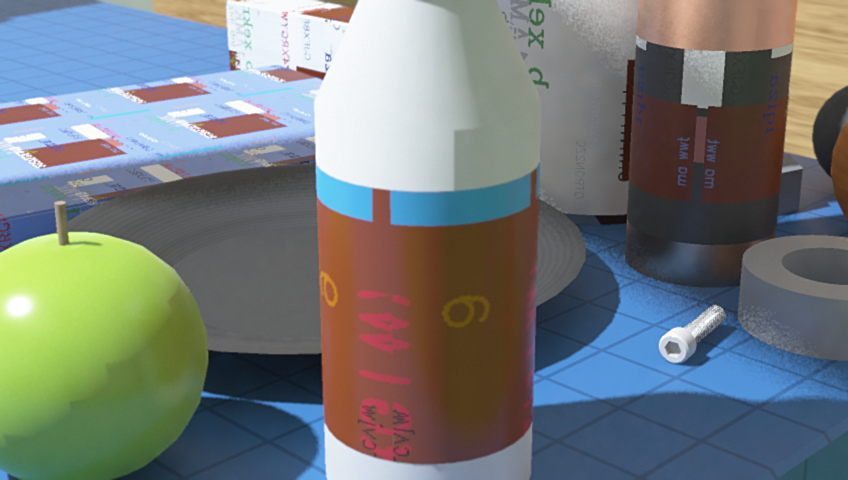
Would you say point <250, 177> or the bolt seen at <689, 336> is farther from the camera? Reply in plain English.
That's point <250, 177>.
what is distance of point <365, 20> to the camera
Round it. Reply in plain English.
It's roughly 0.28m from the lens.
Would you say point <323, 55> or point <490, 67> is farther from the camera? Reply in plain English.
I think point <323, 55>.
